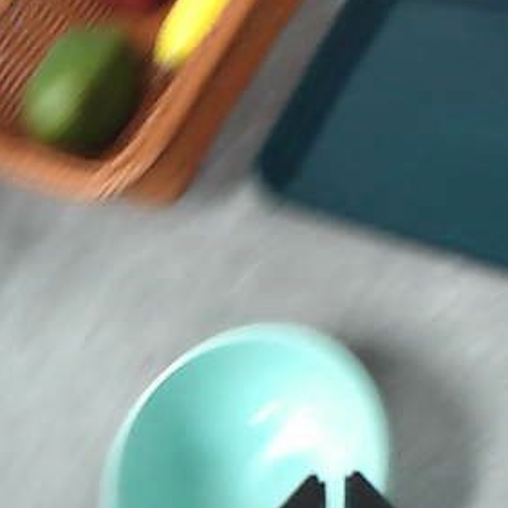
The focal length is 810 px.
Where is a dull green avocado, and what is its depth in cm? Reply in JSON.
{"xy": [82, 94], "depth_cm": 46.6}
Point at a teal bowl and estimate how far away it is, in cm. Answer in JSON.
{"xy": [263, 407], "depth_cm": 37.8}
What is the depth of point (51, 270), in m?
0.486
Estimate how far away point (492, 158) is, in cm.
40.2
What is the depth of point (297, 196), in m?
0.436
